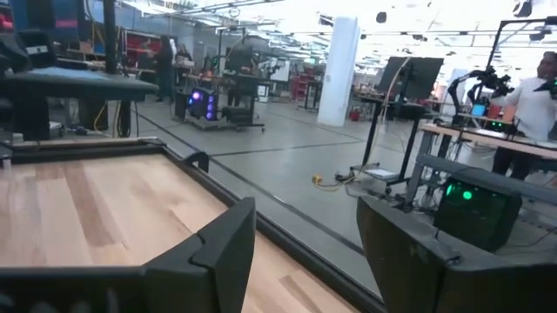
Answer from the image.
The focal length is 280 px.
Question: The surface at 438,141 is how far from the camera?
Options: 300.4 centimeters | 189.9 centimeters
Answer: 300.4 centimeters

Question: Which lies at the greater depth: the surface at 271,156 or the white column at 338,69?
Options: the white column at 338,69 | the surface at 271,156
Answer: the white column at 338,69

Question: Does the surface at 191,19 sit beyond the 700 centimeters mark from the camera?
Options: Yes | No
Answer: No

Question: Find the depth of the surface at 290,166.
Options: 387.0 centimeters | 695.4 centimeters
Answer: 387.0 centimeters

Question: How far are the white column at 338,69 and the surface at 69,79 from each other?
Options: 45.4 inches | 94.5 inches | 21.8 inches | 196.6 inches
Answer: 196.6 inches

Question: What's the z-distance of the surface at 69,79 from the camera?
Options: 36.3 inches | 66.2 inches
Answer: 36.3 inches

